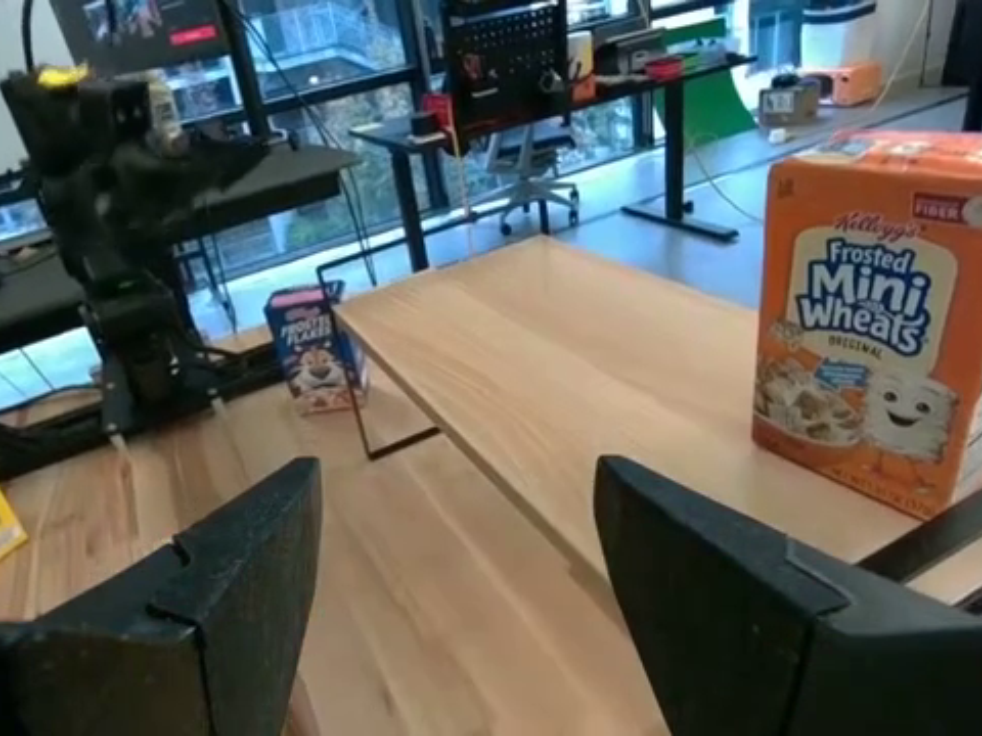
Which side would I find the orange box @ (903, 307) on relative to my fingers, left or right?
right
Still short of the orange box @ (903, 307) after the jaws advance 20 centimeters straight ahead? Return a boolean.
false
